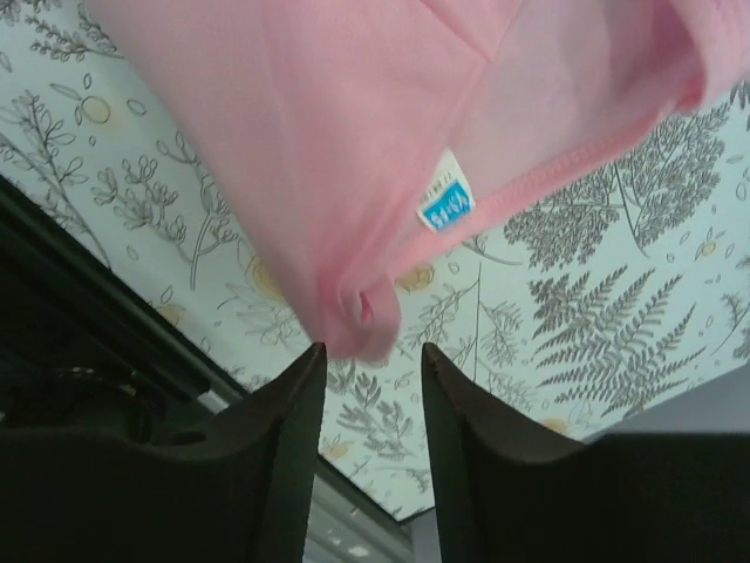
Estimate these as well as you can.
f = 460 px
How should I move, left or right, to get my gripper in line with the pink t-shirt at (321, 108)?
left
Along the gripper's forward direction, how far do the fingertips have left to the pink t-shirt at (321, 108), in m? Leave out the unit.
0.079
